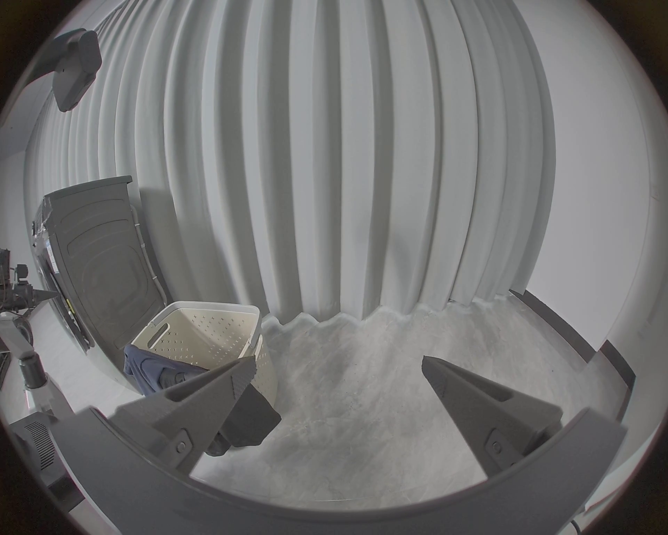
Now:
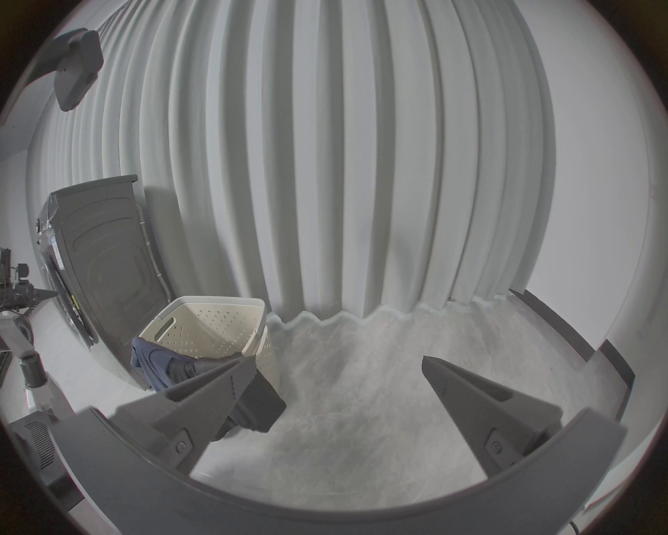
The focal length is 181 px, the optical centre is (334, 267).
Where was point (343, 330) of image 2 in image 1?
[341, 332]
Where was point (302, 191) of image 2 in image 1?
[299, 191]
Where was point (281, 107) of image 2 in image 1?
[277, 105]
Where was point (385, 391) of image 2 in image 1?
[385, 395]
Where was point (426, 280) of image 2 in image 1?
[426, 281]
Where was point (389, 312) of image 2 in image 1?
[388, 314]
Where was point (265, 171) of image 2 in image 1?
[261, 171]
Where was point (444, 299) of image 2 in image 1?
[444, 300]
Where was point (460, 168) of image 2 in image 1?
[460, 167]
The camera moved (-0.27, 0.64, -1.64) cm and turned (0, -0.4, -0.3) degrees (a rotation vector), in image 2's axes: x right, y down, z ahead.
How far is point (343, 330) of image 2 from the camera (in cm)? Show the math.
Same point in image 1: (341, 332)
Lens distortion: small
Corrected for the turn = (341, 332) rotated by (0, 0.4, 0.3) degrees = (342, 332)
Disparity in y = 332 - 330 = 2 px, too small to triangulate
Estimated depth ~ 89.2 cm
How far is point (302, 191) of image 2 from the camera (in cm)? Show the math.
Same point in image 1: (299, 191)
Lens distortion: small
Corrected for the turn = (299, 191) rotated by (0, 0.4, 0.3) degrees = (301, 191)
Disparity in x = 301 - 302 = -1 px, too small to triangulate
Estimated depth ~ 70.4 cm
